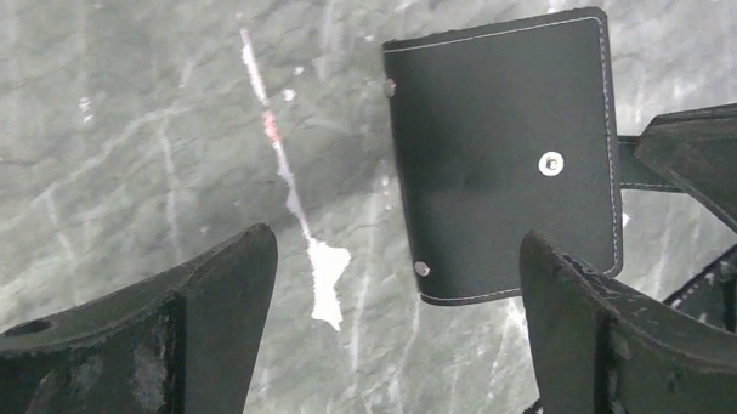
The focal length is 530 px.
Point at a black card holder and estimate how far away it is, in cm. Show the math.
Location: (503, 105)
Edge pixels: (400, 174), (615, 143)
Size in the image = sqrt((615 - 400)**2 + (174 - 143)**2) = 217 px
Actual size ~ 7.8 cm
Distance = focal length * actual size / size in the image = 530 * 7.8 / 217 = 19.1 cm
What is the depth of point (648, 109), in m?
0.29
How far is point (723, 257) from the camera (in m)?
0.37
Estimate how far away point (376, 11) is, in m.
0.19
